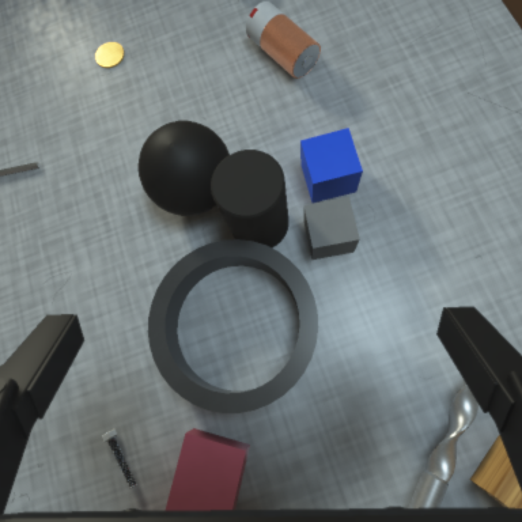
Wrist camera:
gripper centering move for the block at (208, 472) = Left: 2.5 centimeters / down: 12.8 centimeters.
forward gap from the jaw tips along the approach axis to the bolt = 5.3 centimeters.
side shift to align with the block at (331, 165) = Right: 4.4 centimeters.
